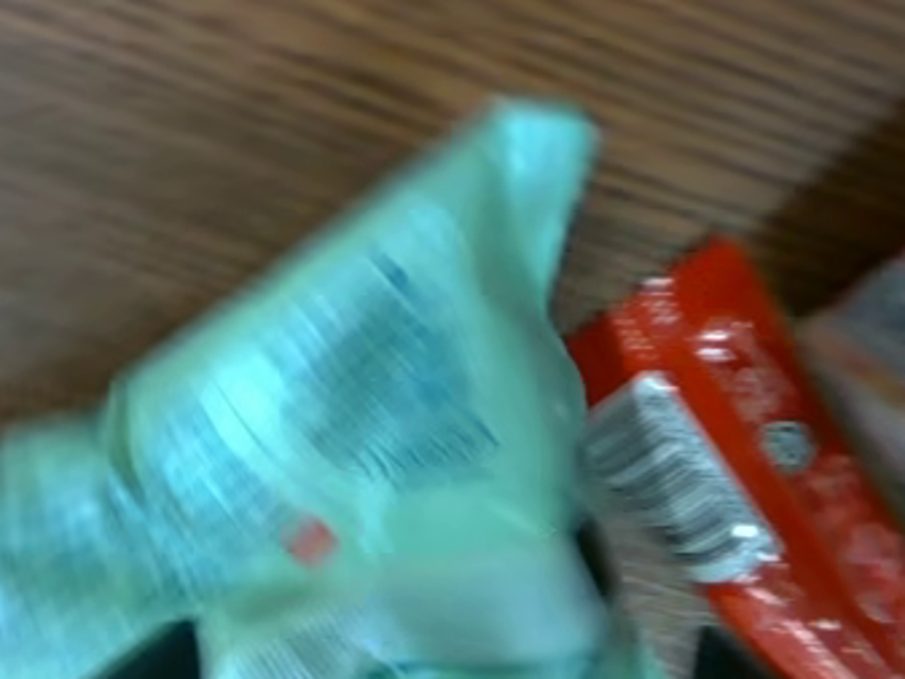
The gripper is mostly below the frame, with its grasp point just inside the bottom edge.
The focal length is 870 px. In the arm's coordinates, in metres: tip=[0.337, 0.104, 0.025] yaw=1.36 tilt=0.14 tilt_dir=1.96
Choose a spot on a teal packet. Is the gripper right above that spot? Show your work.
Teal packet: at (304, 495)
Going straight down, the gripper lands at: (425, 567)
Offset right in the image ≈ -0.014 m
Offset up in the image ≈ 0.010 m
Image right, in the arm's axes = (cos(yaw), sin(yaw)) = (cos(1.36), sin(1.36)) = (0.209, 0.978)
Image up, in the arm's axes = (-sin(yaw), cos(yaw)) = (-0.978, 0.209)
Move = offset right × image right + offset up × image up = -0.014 × (0.209, 0.978) + 0.010 × (-0.978, 0.209) = (-0.013, -0.012) m
Target = tip + move = (0.337, 0.104) + (-0.013, -0.012) = (0.324, 0.092) m
Length of the move = √((-0.013)² + (-0.012)²) = 0.018 m
Lined up (within 0.02 m)? 0.018 < 0.02, so yes
